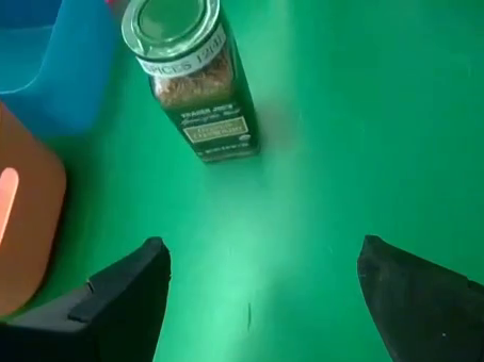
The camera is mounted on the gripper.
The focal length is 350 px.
The green-lidded jar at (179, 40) is at a depth of 0.14 metres.
To line the gripper up with the green-lidded jar, it should move 0.03 metres to the left and 0.07 metres up.
